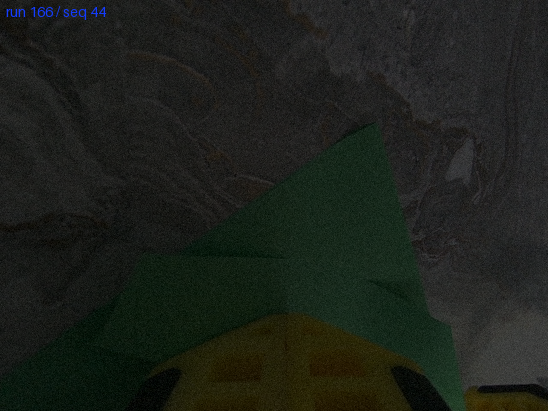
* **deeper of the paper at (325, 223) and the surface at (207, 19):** paper at (325, 223)
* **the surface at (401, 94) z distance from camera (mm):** 94
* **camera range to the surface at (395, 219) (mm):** 101
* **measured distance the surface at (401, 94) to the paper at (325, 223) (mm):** 43
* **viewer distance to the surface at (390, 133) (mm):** 96
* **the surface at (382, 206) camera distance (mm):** 97
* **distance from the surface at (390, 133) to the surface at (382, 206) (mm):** 21
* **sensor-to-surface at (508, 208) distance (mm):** 177
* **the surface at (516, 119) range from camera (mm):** 147
